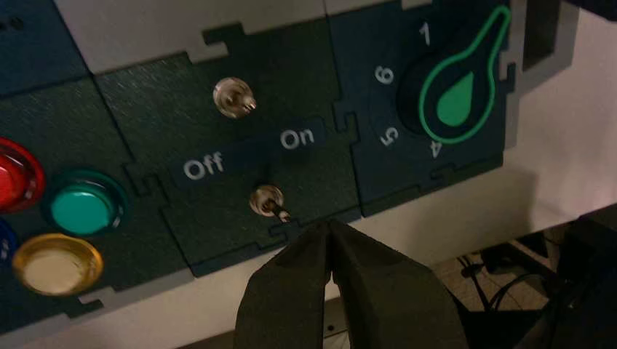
Find the green-rimmed knob. Give the pixel, then the depth in m.
=> x=454, y=87, 0.147 metres
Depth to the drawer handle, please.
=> This image doesn't seem to have a drawer handle in it.
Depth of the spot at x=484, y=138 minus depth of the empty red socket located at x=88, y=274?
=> I'd need a view that shows the empty red socket, and this one doesn't.
